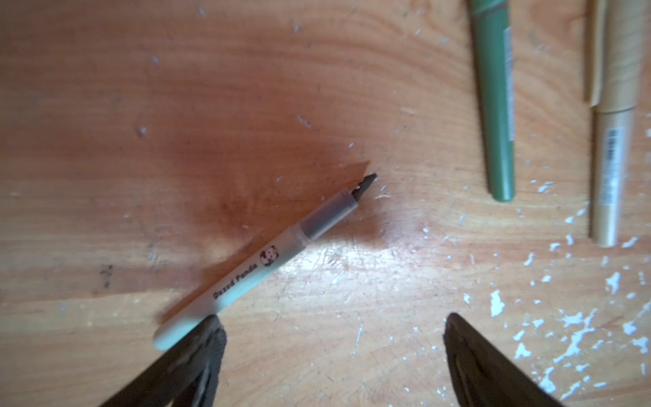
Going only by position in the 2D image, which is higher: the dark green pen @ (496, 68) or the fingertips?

the dark green pen @ (496, 68)

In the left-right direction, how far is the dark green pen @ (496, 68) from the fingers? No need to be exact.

right 7 cm

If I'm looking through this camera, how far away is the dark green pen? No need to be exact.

around 9 cm

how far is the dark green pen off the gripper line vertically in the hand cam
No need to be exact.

up 9 cm

